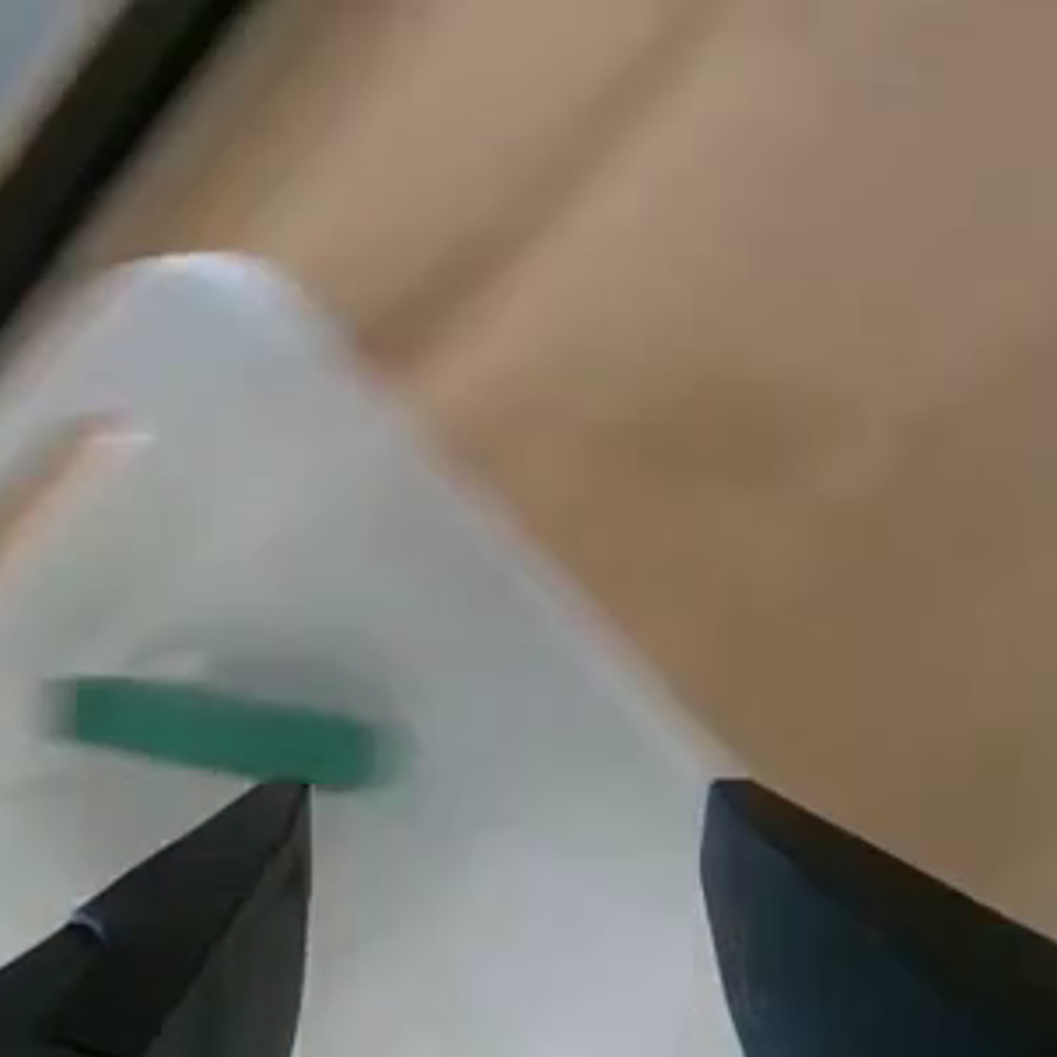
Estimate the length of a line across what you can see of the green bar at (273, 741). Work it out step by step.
True size ≈ 7.8 cm
Edges: (49, 694), (395, 768)
Apparent size = √((395 − 49)² + (768 − 694)²) = 354 px
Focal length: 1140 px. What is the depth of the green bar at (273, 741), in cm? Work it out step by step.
Depth = focal length × true size / apparent size = 1140 × 7.8 / 354 = 25.1 cm
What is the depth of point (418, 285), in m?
0.259
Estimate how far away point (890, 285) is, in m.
0.228
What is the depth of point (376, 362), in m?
0.262
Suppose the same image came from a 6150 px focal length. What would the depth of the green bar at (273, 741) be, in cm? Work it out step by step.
Depth = focal length × true size / apparent size = 6150 × 7.8 / 354 = 135.5 cm
